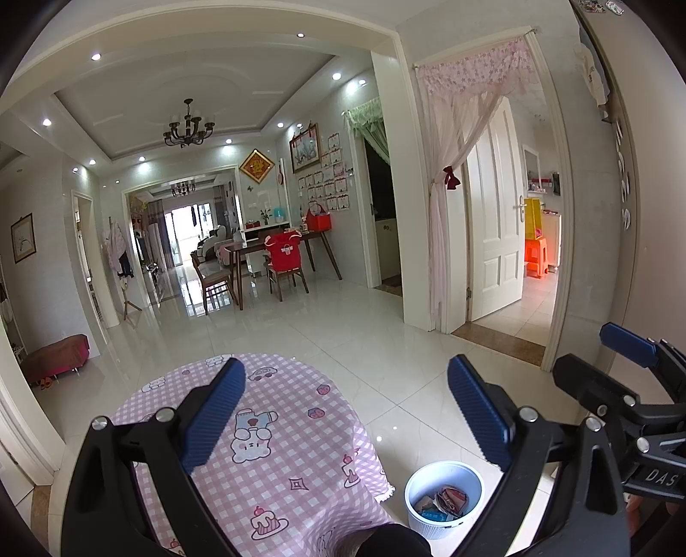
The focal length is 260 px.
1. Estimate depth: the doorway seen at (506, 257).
approximately 195.4 centimeters
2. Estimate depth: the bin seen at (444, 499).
approximately 63.9 centimeters
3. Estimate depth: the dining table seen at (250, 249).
approximately 292.7 centimeters
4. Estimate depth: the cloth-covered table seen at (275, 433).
approximately 37.6 centimeters
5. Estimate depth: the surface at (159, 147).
approximately 285.2 centimeters
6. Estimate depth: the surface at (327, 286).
approximately 332.4 centimeters
